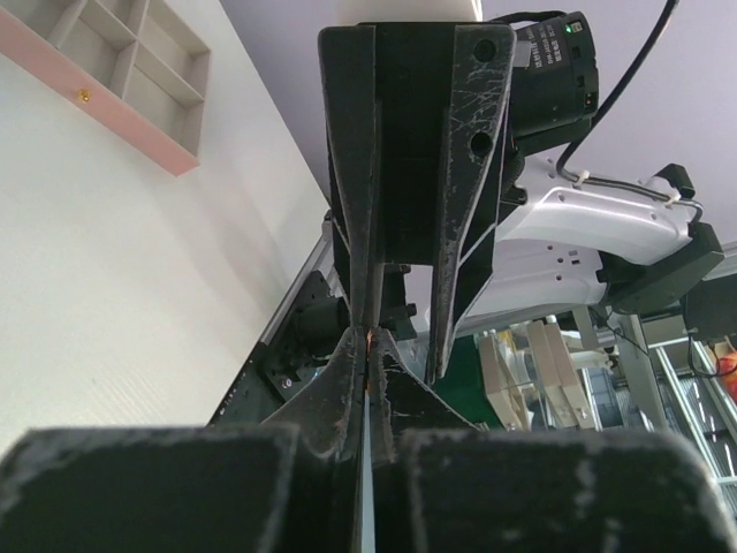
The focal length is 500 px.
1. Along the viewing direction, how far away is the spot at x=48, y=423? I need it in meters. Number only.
0.311
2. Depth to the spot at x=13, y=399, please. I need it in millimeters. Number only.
296
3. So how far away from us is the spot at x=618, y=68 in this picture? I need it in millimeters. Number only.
647
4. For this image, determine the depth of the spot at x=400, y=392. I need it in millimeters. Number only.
92
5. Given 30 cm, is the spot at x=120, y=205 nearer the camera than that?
nope
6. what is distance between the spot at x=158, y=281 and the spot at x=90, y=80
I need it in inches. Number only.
6.5
